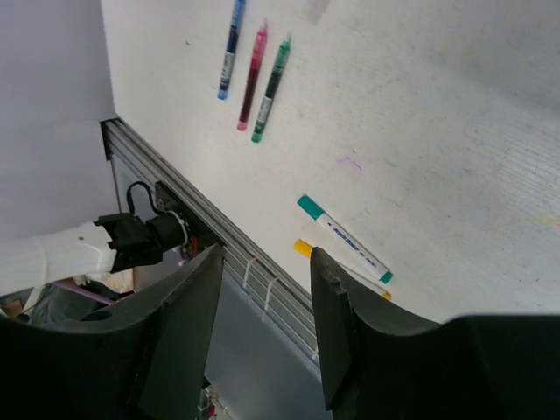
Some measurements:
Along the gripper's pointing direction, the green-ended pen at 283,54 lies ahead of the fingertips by 0.234 metres.
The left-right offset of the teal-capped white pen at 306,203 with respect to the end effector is 0.033 metres right.
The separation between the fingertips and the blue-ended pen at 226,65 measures 0.296 metres.
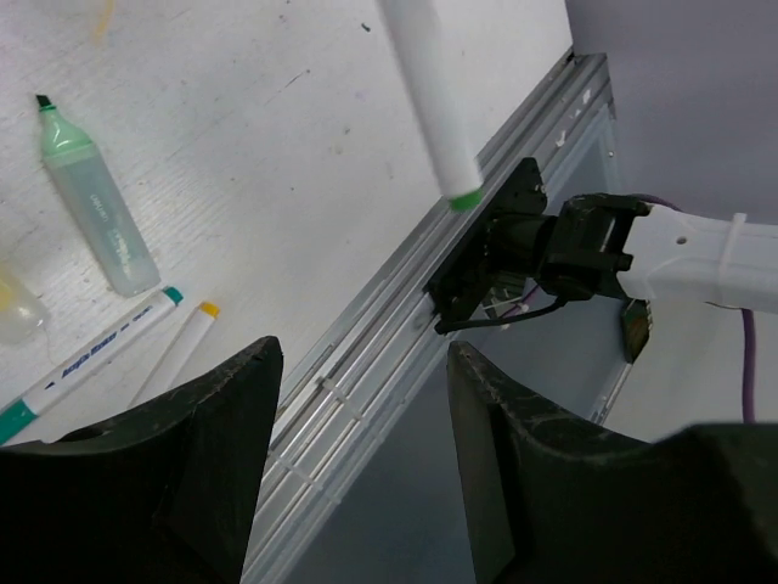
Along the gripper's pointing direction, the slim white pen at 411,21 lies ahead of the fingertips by 0.050 metres.
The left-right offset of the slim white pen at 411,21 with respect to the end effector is 0.013 metres right.
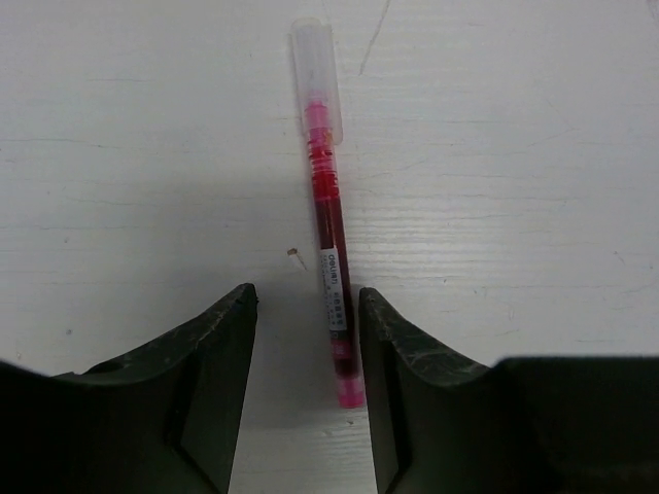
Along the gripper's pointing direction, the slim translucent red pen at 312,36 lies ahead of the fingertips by 0.075 metres.
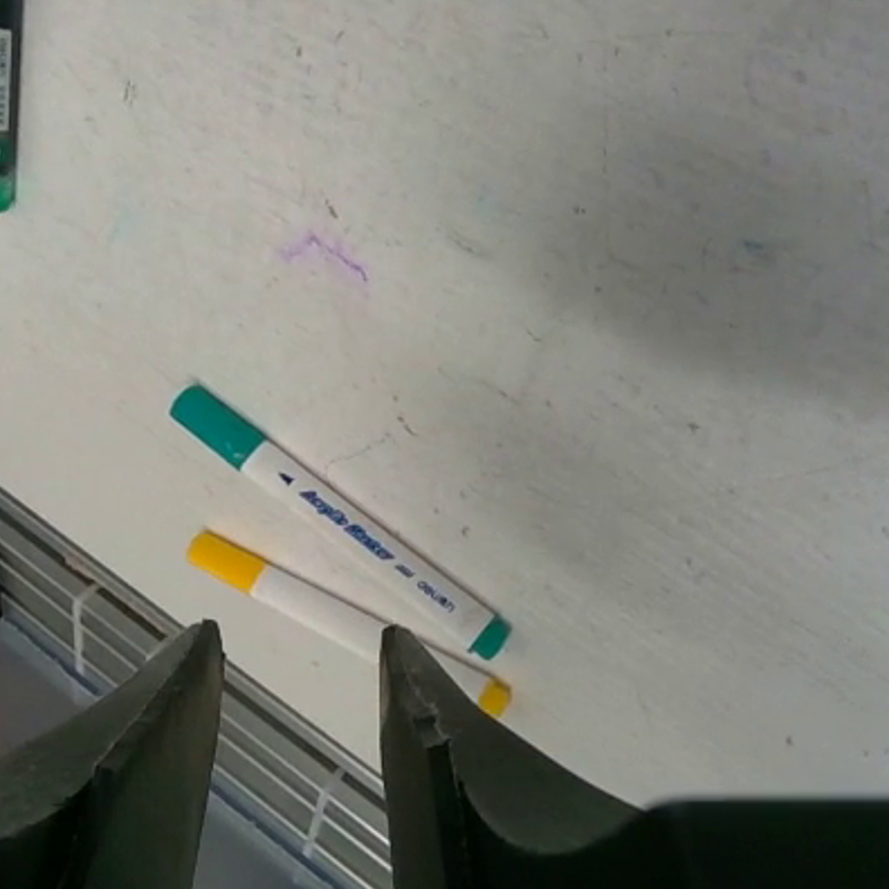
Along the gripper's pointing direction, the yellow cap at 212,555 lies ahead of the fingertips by 0.112 metres.
